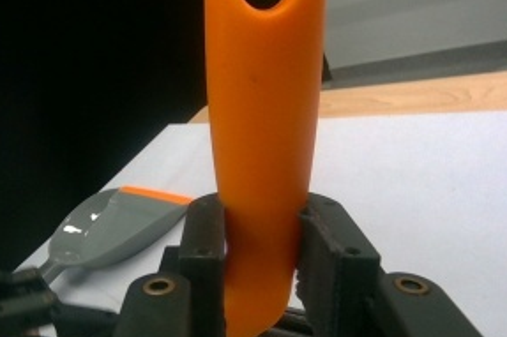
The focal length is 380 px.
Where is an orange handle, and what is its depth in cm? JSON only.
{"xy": [265, 41], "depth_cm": 7.6}
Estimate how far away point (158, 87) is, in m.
0.90
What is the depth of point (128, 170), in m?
0.61
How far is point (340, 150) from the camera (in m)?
0.39
